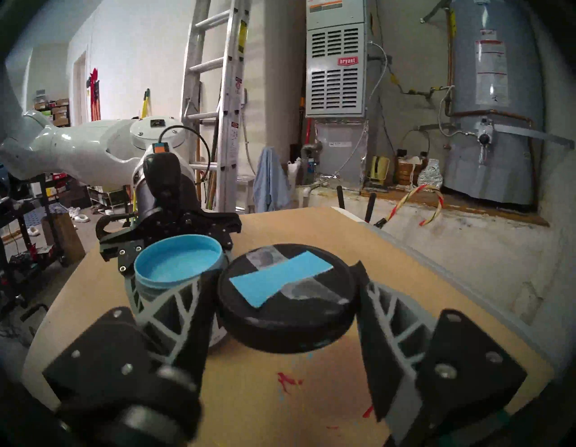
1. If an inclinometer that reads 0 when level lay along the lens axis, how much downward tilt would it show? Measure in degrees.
24
